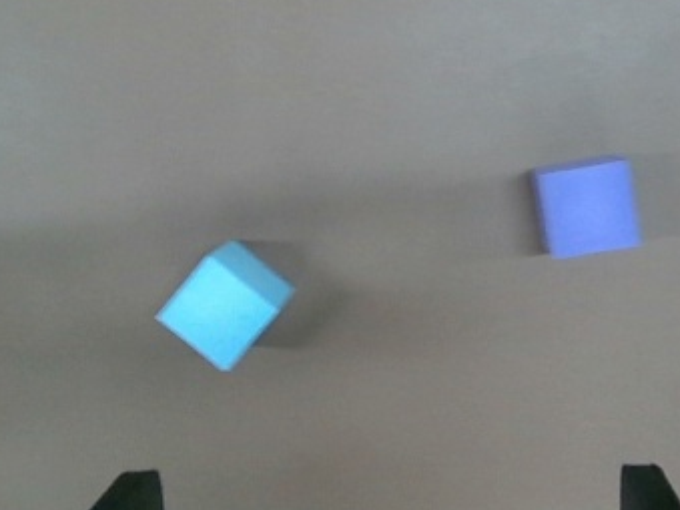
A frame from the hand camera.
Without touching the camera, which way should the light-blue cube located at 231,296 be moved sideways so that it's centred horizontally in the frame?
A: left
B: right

B

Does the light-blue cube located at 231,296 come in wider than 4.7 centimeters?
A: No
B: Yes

B

